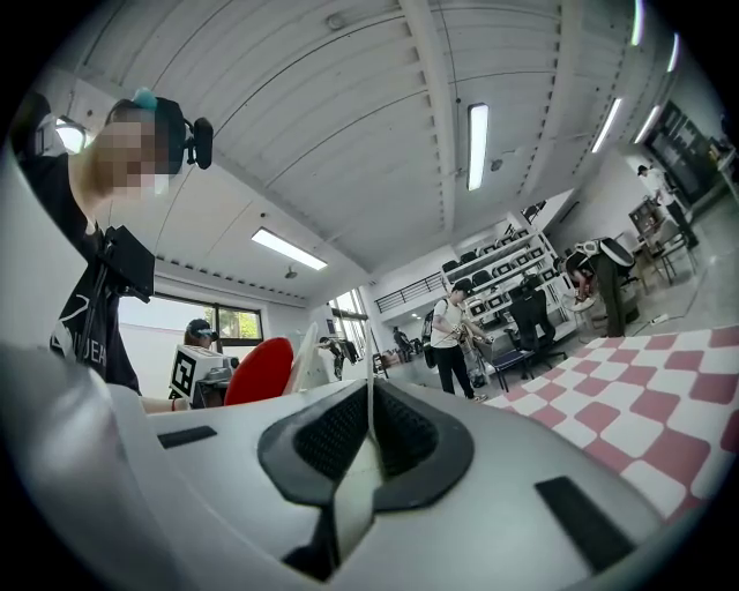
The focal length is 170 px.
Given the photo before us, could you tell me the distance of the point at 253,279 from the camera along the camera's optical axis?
2924 millimetres

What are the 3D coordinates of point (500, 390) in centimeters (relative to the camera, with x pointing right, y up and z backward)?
(165.6, -125.0, -178.1)

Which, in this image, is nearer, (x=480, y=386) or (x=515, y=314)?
(x=515, y=314)

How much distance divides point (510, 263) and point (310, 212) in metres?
3.221

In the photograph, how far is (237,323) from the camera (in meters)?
2.844

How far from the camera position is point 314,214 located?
214.0 centimetres

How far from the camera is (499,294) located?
8.189 ft

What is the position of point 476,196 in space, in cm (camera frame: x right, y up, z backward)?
(190.9, 178.8, -268.1)

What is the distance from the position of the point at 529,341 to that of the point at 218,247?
4242 millimetres

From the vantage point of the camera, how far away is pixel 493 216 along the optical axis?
3104 mm

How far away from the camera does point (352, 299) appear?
5.131 meters

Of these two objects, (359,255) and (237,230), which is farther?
(359,255)

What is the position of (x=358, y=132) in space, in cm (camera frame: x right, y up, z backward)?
(-13.2, 156.6, -132.3)

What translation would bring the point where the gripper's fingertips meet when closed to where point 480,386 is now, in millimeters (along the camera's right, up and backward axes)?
(1664, -1353, -2122)

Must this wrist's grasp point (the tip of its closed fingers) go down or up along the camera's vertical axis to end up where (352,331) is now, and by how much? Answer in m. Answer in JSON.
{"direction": "down", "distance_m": 1.042}

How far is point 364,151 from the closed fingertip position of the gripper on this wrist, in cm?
212.3

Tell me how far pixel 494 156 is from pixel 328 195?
2517mm

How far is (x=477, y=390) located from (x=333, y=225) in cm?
325.3

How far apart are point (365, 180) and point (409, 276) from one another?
3.611m

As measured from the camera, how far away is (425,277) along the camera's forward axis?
5.053 metres

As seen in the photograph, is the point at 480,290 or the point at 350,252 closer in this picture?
the point at 480,290

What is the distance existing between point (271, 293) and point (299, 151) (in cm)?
295.8

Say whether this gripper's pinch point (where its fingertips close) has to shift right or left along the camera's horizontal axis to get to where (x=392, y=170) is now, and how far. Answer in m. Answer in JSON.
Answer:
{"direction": "right", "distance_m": 0.249}

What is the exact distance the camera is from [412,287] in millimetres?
5081

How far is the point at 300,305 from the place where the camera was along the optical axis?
4.236m

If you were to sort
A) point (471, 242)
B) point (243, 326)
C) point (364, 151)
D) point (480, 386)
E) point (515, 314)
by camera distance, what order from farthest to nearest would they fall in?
point (471, 242), point (243, 326), point (480, 386), point (515, 314), point (364, 151)

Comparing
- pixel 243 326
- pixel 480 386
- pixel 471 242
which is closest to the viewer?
pixel 480 386
